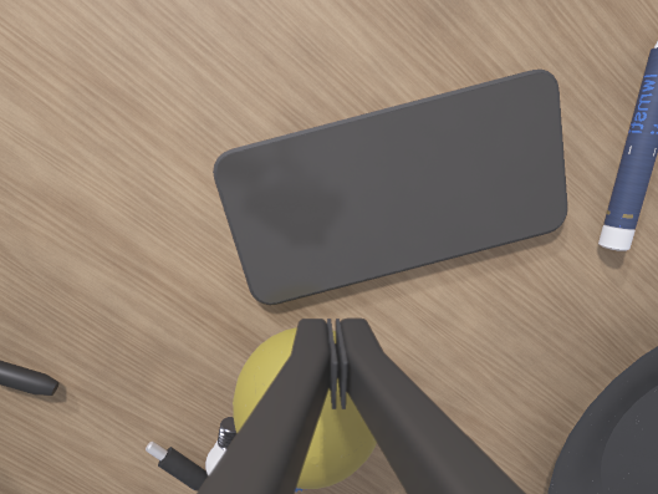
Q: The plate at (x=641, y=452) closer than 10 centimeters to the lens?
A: no
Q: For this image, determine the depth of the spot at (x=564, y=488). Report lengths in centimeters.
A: 23.8 centimeters
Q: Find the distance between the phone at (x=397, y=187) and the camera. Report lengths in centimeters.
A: 18.9 centimeters
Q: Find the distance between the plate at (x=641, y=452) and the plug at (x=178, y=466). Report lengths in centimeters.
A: 26.6 centimeters
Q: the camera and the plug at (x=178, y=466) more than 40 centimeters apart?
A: no
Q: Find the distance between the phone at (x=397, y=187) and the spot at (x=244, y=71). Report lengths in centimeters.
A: 8.3 centimeters
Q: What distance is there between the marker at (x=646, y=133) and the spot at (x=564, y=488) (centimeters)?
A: 19.0 centimeters
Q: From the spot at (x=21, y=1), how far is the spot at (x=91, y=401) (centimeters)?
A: 18.5 centimeters
